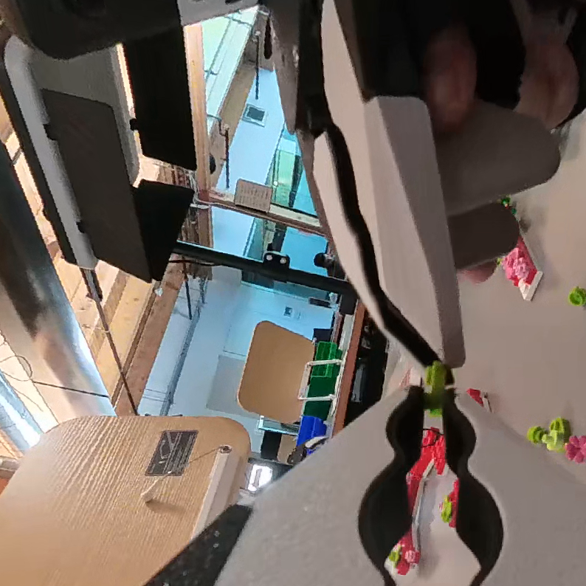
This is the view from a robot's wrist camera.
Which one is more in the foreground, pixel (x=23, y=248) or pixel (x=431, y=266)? pixel (x=431, y=266)
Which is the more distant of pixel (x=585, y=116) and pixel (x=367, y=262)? pixel (x=585, y=116)
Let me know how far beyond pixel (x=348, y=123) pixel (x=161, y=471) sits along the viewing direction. ~47.6 centimeters
